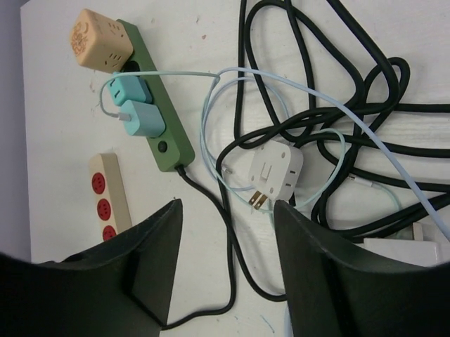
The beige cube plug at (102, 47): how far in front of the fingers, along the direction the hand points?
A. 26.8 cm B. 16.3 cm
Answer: A
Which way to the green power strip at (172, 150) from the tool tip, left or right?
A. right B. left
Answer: B
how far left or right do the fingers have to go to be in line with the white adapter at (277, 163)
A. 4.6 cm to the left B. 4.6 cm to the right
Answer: B
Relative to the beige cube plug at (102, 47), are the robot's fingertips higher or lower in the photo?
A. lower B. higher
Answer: A
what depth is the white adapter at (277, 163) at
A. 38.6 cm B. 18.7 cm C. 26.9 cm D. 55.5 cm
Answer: C
